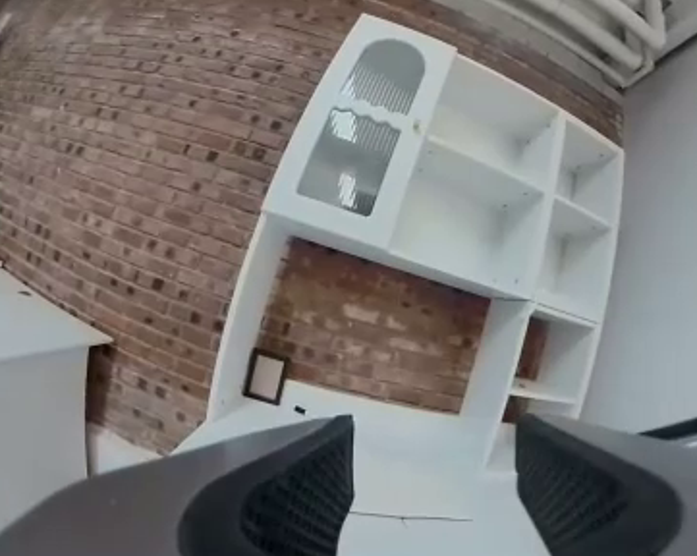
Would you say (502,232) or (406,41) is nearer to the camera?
(406,41)

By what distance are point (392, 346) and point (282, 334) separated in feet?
1.212

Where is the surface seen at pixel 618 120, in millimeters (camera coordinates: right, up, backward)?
(1392, 889, -1004)

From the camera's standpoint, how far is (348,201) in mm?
683

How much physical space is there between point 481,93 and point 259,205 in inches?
32.94

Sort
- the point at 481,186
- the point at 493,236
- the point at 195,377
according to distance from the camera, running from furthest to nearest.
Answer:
the point at 195,377
the point at 493,236
the point at 481,186

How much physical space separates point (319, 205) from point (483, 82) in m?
0.658

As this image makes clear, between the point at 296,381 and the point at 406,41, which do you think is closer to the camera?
the point at 406,41

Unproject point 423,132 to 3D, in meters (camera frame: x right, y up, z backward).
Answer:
(0.175, 0.374, -0.677)

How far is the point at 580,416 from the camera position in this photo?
0.926m

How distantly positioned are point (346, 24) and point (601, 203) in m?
1.284

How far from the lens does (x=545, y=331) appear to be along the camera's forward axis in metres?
0.923

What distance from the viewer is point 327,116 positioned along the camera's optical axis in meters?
0.687

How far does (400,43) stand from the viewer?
2.283 feet

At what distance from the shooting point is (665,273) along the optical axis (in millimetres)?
681

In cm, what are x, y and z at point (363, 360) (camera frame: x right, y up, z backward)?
(4.5, -27.8, -98.5)

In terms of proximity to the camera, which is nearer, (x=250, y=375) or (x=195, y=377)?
(x=250, y=375)

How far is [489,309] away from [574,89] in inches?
49.80

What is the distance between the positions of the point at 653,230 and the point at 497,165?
0.845m

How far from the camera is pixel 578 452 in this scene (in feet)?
0.168

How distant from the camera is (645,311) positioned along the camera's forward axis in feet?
2.420

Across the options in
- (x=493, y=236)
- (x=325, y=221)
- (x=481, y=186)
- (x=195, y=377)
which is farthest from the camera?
(x=195, y=377)

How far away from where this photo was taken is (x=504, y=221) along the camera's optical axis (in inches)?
35.47
